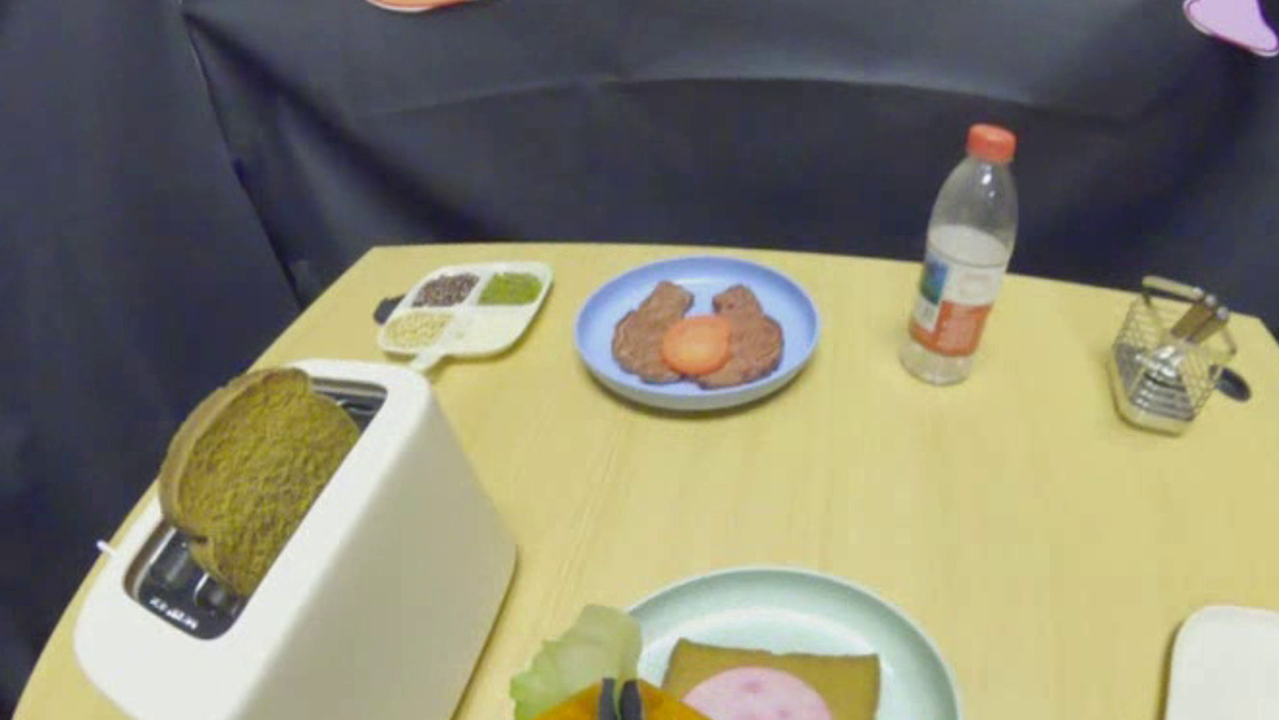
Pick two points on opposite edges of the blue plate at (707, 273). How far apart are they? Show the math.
True size ≈ 20.9 cm
Edges: (575, 332), (818, 332)
Apparent size = 818 − 575 = 243 px
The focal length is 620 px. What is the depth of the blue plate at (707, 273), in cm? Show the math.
Depth = focal length × true size / apparent size = 620 × 20.9 / 243 = 53.3 cm
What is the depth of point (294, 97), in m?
0.670
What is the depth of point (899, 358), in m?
0.509
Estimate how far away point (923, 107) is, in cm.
57.8
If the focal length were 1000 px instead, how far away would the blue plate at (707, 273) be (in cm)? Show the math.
Depth = focal length × true size / apparent size = 1000 × 20.9 / 243 = 86.0 cm
